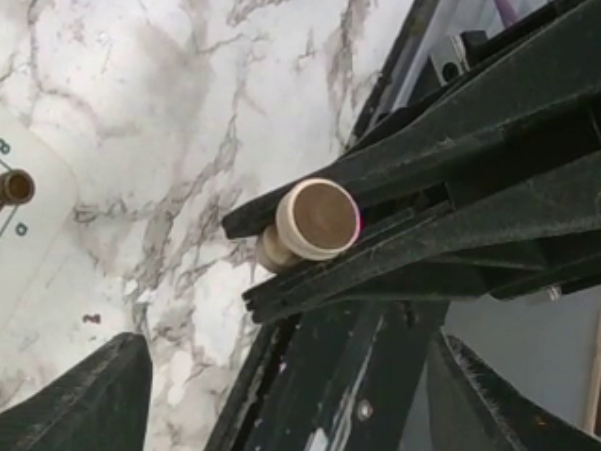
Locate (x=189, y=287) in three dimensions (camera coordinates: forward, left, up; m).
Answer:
(0.418, 0.056, -0.032)

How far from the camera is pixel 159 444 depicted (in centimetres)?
39.2

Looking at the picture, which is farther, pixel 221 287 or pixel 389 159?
pixel 221 287

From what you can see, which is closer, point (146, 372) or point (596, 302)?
point (146, 372)

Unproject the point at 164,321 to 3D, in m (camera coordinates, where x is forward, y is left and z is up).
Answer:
(0.403, 0.066, -0.047)

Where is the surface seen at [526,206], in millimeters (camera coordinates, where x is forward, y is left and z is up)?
(171, -48, 4)

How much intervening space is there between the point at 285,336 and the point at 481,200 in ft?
1.013

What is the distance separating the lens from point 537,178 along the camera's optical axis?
17.0cm

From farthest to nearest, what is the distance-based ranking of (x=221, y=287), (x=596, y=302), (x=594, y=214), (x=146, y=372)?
(x=596, y=302) → (x=221, y=287) → (x=594, y=214) → (x=146, y=372)

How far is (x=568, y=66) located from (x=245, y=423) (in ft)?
1.025

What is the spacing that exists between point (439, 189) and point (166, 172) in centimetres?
25.1

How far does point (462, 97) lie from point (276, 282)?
0.056 metres

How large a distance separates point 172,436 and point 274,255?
0.253m

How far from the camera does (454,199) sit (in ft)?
0.593

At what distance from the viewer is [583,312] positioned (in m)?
0.787

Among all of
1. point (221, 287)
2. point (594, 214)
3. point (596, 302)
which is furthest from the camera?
point (596, 302)

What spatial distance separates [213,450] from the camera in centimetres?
41.9

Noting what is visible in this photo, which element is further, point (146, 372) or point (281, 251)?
point (281, 251)

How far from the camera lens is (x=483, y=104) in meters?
0.174

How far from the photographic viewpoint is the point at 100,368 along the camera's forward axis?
123 millimetres

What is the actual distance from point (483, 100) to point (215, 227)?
0.276m

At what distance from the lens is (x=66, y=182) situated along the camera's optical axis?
0.369m

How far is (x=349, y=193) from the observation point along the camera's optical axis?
0.579 ft
